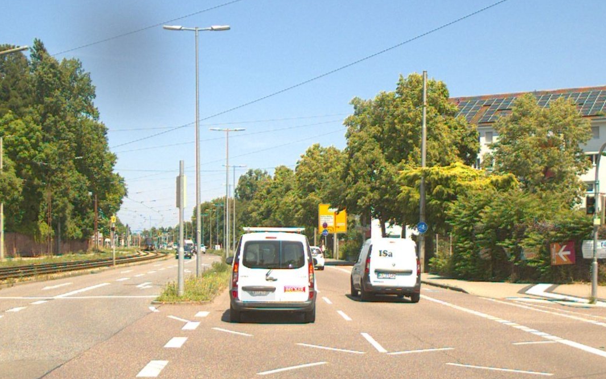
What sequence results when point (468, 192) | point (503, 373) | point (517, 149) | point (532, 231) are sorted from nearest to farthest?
point (503, 373)
point (532, 231)
point (468, 192)
point (517, 149)

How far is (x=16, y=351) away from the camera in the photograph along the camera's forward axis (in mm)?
13060

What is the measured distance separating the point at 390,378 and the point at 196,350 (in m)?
3.78

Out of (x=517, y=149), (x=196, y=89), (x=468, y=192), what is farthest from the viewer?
(x=517, y=149)

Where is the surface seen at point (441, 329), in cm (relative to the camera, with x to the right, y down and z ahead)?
(260, 250, 1715)

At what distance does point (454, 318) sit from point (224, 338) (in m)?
6.80

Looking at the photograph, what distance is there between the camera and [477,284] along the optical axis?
36813mm

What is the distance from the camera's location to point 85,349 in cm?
1336

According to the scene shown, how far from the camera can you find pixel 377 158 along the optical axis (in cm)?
7785

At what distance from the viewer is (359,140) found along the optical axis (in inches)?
3146

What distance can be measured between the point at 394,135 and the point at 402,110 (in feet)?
7.82

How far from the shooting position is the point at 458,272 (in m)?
44.3

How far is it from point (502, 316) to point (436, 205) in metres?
30.8

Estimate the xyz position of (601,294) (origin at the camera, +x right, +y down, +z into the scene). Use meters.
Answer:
(9.89, 3.32, 30.39)

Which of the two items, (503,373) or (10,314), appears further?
(10,314)

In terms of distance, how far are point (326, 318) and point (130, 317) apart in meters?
4.16

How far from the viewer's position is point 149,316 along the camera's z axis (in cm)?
1925

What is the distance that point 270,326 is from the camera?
56.7 ft

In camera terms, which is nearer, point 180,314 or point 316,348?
point 316,348

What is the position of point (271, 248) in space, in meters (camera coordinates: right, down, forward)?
(-0.67, 1.20, 19.68)

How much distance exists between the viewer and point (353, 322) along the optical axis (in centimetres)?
1841

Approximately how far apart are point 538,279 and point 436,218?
14.7 m

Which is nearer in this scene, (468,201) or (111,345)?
(111,345)
